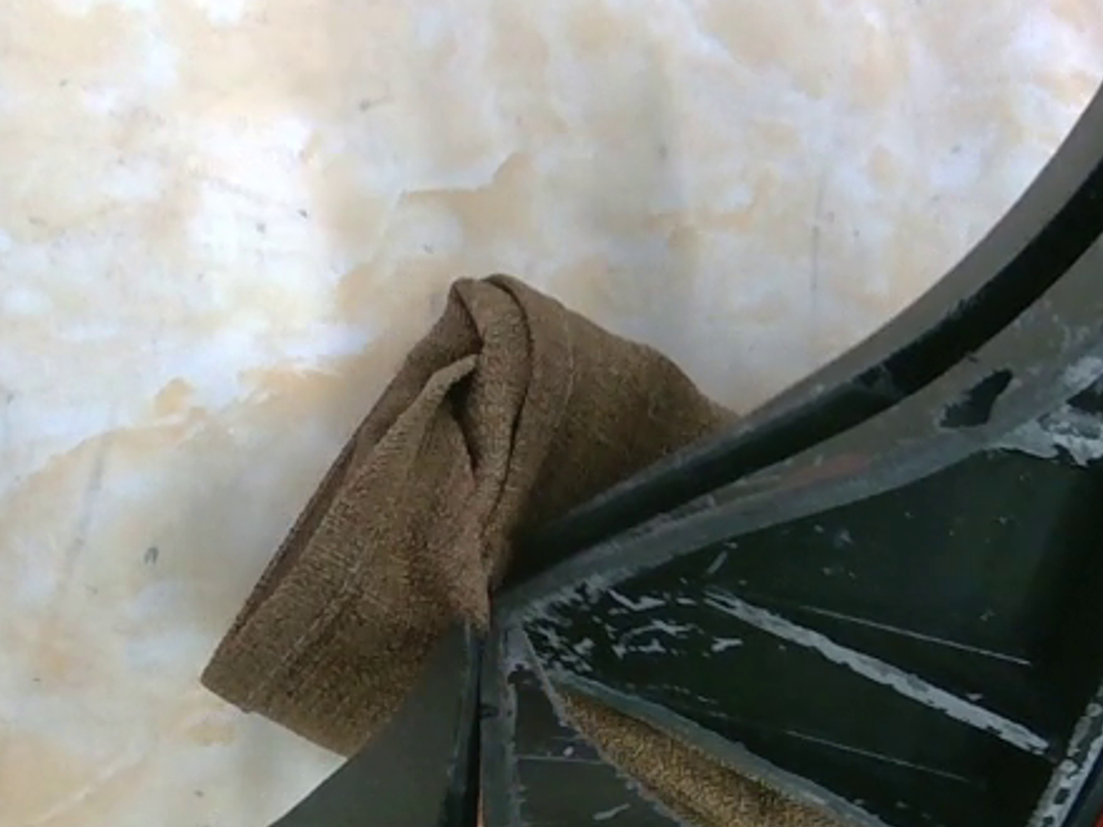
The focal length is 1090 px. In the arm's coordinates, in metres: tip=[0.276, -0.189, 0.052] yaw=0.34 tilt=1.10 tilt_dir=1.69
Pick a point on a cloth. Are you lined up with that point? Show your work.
Cloth: at (531, 408)
Going straight down, the gripper lands at: (394, 669)
Error right in the image ≈ 0.012 m
Error up in the image ≈ 0.039 m
Image right, in the arm's axes = (cos(yaw), sin(yaw)) = (cos(0.34), sin(0.34)) = (0.943, 0.333)
Image up, in the arm's axes = (-sin(yaw), cos(yaw)) = (-0.333, 0.943)
Move = error right × image right + error up × image up = 0.012 × (0.943, 0.333) + 0.039 × (-0.333, 0.943) = (-0.002, 0.041) m
Target = tip + move = (0.276, -0.189) + (-0.002, 0.041) = (0.274, -0.148) m
Distance to move = √((-0.002)² + 0.041²) = 0.041 m
Lined up (within 0.02 m)? 0.041 ≥ 0.02, so no
